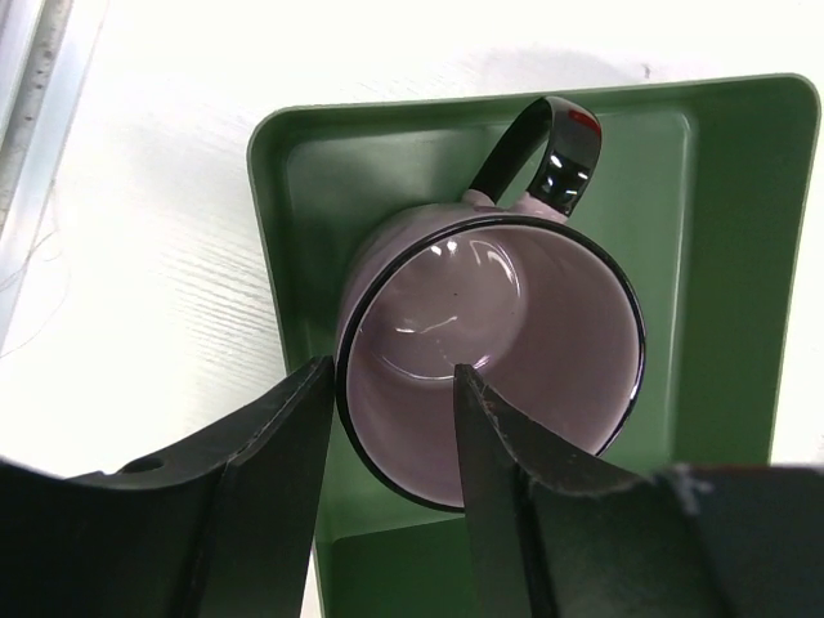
From the wrist camera view, how far is the mug at column 505, row 292 from the fingertips?
Answer: 6.2 cm
